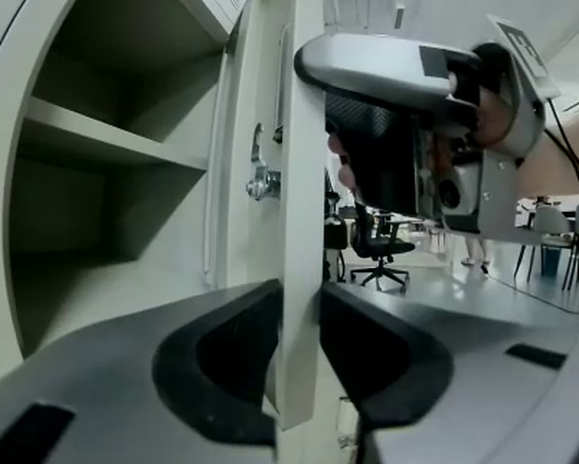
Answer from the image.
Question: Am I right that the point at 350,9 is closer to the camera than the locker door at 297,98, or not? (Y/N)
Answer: N.

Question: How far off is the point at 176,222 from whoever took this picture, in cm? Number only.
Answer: 37.9

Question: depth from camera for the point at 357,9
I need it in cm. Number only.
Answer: 282.9

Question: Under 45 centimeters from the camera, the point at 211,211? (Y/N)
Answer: Y.

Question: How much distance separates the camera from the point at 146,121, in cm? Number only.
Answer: 38.9

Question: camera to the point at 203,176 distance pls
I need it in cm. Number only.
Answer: 34.5

